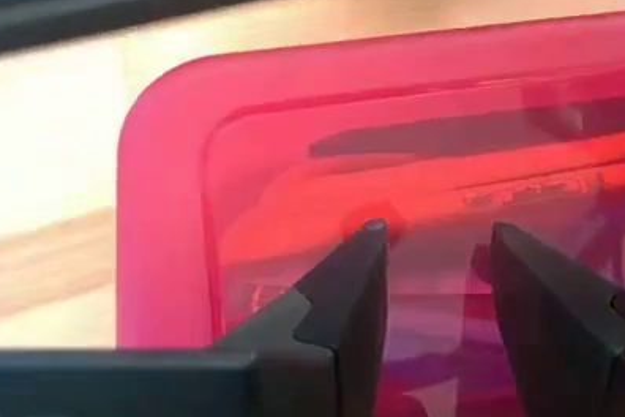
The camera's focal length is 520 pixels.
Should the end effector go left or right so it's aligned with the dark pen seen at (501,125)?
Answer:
To line up with the dark pen seen at (501,125), the gripper must shift right.
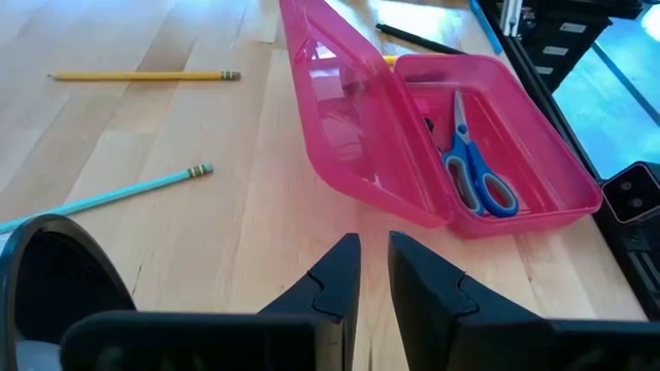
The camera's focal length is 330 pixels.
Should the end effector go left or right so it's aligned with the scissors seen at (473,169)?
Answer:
To line up with the scissors seen at (473,169), the gripper must shift right.
